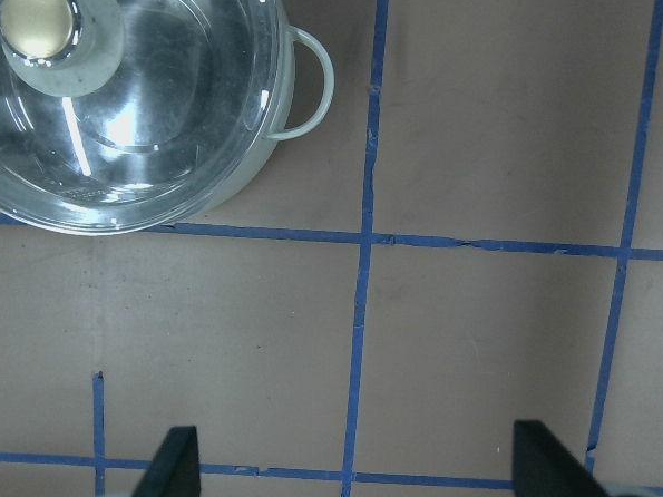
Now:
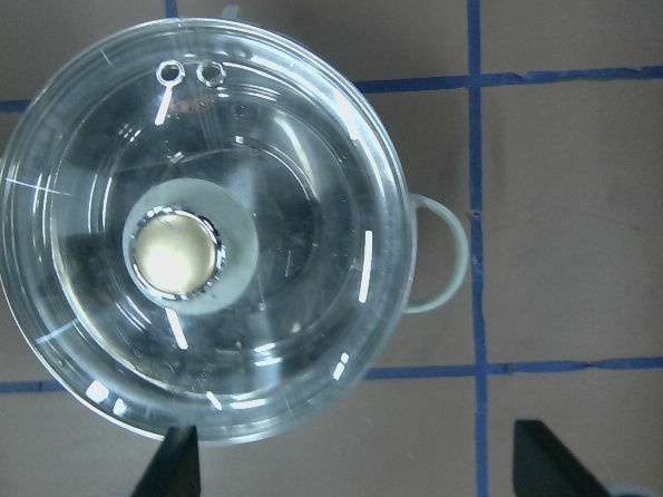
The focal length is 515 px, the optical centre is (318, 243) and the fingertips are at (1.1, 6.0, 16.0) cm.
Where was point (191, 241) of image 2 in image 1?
[52, 9]
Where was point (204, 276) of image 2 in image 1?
[61, 46]
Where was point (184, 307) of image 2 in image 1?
[50, 85]
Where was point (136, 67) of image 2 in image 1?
out of view
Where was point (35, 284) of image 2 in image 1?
out of view
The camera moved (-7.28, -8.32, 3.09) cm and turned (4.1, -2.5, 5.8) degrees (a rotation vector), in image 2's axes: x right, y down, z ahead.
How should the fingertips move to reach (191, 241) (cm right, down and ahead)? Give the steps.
Match in image 1: (52, 9)
Lens distortion: small
With the camera's turn undone = (52, 9) rotated by (-4.1, 2.5, -5.8) degrees = (67, 82)
Parallax in y = 82 - 241 = -159 px
Pixels from centre = 82 - 243 = -161 px
Depth = (focal length × move down - pixels from centre × move ahead) / parallax = (515 × (-8.32) - (-161) × 3.09) / (-159) = (-4284.8 - (-497.49)) / (-159) = -3787.31 / (-159) = 23.8 cm
Right of the camera = (x - centre x) × depth / focal length = (191 - 318) × 23.8 / 515 = -5.9 cm
Down from the camera = (y - centre y) × depth / focal length = (241 - 243) × 23.8 / 515 = -0.1 cm
From the fingertips = (right, down, depth) - fingertips = (-5.9, -0.1, 23.8) - (1.1, 6.0, 16.0) = (-7.0, -6.1, 7.8) cm
If I closed now, would that point be between the fingertips? no
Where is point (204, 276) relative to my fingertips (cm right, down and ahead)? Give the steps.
Match in image 1: (61, 46)
Lens distortion: small
With the camera's turn undone = (61, 46) rotated by (-4.1, 2.5, -5.8) degrees = (78, 115)
Parallax in y = 115 - 276 = -161 px
Pixels from centre = 115 - 243 = -128 px
Depth = (focal length × move down - pixels from centre × move ahead) / parallax = (515 × (-8.32) - (-128) × 3.09) / (-161) = (-4284.8 - (-395.52)) / (-161) = -3889.28 / (-161) = 24.2 cm
Right of the camera = (x - centre x) × depth / focal length = (204 - 318) × 24.2 / 515 = -5.4 cm
Down from the camera = (y - centre y) × depth / focal length = (276 - 243) × 24.2 / 515 = 1.6 cm
From the fingertips = (right, down, depth) - fingertips = (-5.4, 1.6, 24.2) - (1.1, 6.0, 16.0) = (-6.5, -4.4, 8.2) cm
If I closed now, would that point be between the fingertips? no
